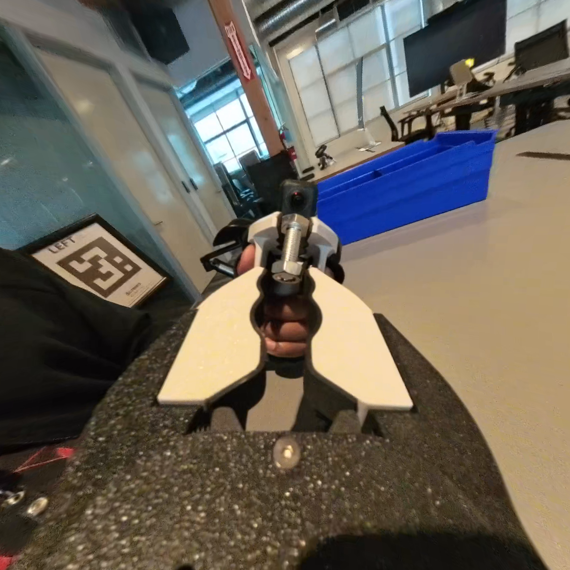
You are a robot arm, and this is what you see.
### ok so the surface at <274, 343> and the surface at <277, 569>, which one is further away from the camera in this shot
The surface at <274, 343>.

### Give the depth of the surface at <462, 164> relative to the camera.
37.4 cm.

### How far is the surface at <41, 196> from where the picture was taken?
168.0 cm.

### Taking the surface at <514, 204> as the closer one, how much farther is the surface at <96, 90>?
192.5 cm.

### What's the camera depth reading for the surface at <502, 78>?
273.1 cm.

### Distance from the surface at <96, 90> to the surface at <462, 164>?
327.7 cm.

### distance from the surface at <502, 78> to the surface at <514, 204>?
389.9 cm.

